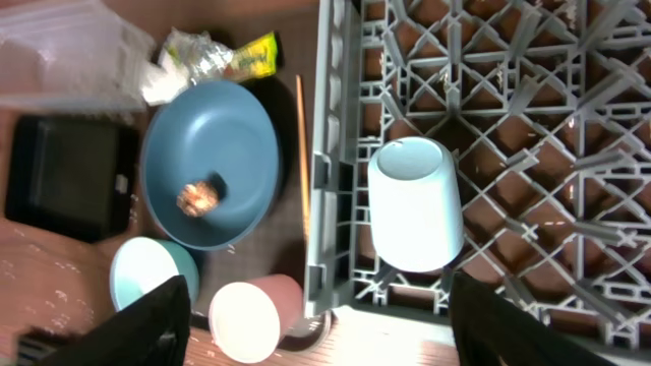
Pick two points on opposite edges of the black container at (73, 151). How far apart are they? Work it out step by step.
Physical size ≈ 20.1 cm
Edge pixels: (65, 234), (78, 117)
Size in pixels = sqrt((78 - 65)^2 + (234 - 117)^2) = 118 px
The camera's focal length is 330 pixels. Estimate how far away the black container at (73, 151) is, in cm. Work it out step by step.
Distance = focal length * physical size / size in pixels = 330 * 20.1 / 118 = 56.2 cm
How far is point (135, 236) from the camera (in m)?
0.494
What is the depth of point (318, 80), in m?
0.286
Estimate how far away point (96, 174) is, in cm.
53.4
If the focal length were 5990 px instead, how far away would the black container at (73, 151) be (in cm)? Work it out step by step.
Distance = focal length * physical size / size in pixels = 5990 * 20.1 / 118 = 1020.3 cm
